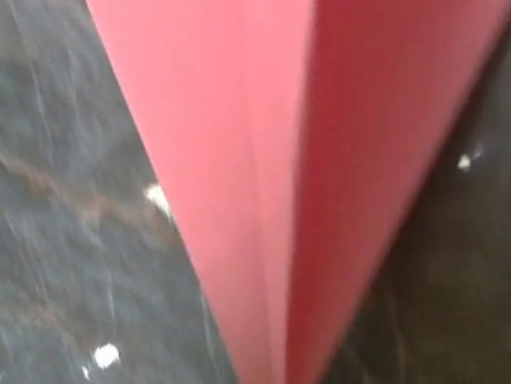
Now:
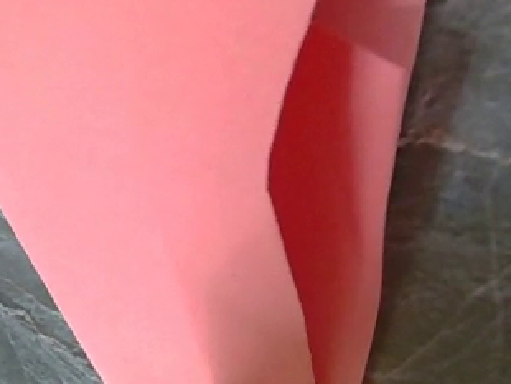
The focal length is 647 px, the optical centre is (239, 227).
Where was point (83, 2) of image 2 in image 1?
out of view
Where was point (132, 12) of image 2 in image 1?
out of view
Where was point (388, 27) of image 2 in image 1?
out of view
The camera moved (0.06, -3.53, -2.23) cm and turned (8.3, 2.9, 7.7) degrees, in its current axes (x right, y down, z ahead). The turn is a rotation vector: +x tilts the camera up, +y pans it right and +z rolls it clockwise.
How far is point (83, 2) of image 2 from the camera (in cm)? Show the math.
Match in image 1: out of view, so can't triangulate
Depth by eye ≈ 7.8 cm
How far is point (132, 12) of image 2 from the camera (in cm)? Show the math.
Match in image 1: out of view, so can't triangulate
Depth by eye ≈ 7.4 cm
